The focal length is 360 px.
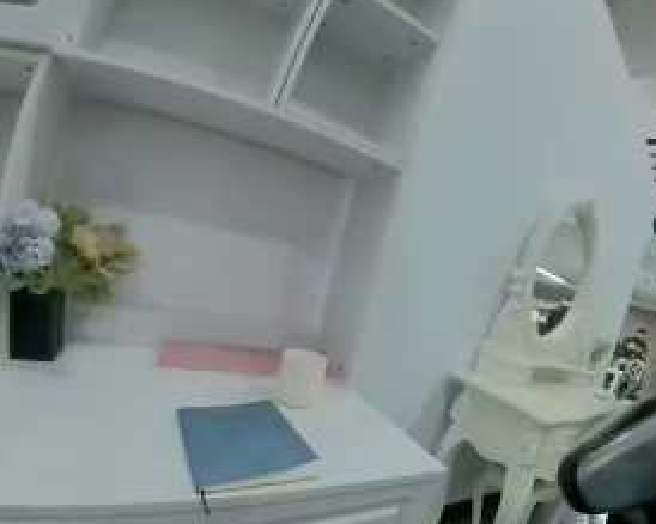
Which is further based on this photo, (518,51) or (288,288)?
(518,51)

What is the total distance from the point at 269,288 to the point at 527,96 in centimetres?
110.2

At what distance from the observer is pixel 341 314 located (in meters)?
0.942

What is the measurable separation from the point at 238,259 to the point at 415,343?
0.584 meters

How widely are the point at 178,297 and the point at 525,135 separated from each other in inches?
47.77

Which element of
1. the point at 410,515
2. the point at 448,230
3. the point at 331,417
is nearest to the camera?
the point at 410,515

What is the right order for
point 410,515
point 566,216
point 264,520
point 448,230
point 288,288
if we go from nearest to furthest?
point 264,520 → point 410,515 → point 288,288 → point 448,230 → point 566,216

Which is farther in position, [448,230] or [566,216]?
[566,216]

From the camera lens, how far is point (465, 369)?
4.059 ft

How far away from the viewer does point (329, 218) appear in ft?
3.417

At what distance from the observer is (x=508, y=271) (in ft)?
4.159

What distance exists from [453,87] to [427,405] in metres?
1.062

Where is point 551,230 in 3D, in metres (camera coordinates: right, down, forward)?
(0.838, -0.166, 1.258)

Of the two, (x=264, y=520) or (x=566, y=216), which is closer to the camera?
(x=264, y=520)

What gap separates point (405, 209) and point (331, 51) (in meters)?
0.485

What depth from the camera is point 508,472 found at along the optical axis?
2.869 ft

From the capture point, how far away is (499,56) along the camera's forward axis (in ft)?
3.755

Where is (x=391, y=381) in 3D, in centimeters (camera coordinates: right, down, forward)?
(18.7, 37.8, 112.4)

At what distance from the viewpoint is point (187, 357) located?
81.5cm

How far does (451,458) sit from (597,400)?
0.683 metres

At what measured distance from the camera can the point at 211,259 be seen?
0.947 meters

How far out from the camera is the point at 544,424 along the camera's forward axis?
0.816 m

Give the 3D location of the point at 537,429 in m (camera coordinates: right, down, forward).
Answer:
(0.574, 0.470, 0.835)
